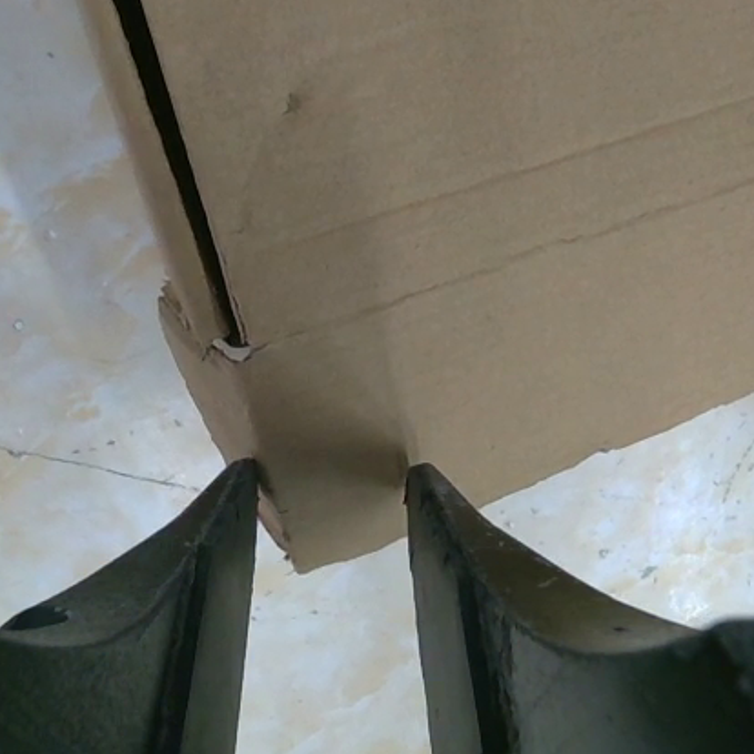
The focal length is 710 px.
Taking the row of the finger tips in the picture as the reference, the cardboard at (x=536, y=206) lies above it.
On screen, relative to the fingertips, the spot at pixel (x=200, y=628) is lower.
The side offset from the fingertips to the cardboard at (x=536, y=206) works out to 0.036 meters to the right.
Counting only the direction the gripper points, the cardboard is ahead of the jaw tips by 0.031 meters.
